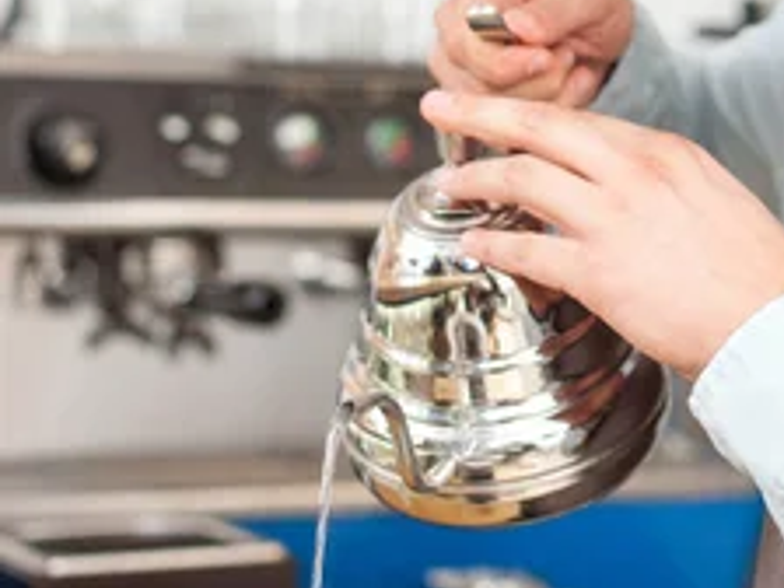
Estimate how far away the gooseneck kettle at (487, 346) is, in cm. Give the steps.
Edges: (361, 303), (651, 448)
Real span ≈ 16.0 cm
Apparent span = √((651 - 361)² + (448 - 303)²) = 324 px
Focal length ≈ 2810 px
Distance from the camera = focal length · real span / apparent span = 2810 · 16.0 / 324 = 138.8 cm
